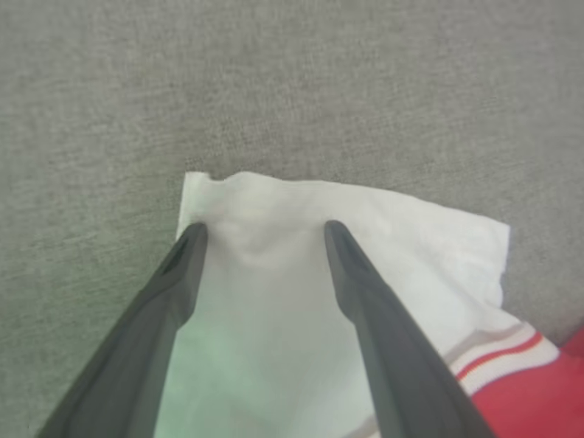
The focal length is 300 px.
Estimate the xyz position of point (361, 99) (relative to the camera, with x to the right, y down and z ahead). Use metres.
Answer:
(0.030, -0.052, 0.128)

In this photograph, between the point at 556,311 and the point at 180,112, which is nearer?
the point at 180,112

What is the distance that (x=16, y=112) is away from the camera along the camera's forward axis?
0.341 ft

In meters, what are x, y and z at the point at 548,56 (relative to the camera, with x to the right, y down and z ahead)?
(0.132, -0.084, 0.149)

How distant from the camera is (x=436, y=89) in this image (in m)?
0.135

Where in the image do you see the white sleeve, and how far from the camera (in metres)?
(380,219), 0.125 metres

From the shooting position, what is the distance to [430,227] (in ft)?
0.419

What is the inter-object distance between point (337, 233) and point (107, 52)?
113 millimetres

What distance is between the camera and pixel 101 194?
0.108 m

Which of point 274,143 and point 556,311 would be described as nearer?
point 274,143

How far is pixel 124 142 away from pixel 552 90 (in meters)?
0.202

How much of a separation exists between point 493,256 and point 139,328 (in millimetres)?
142

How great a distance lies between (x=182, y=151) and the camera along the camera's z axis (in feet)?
0.372

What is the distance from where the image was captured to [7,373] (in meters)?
0.101

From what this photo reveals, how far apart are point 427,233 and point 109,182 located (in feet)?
0.421

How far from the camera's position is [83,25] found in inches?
4.34

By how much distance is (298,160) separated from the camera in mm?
121
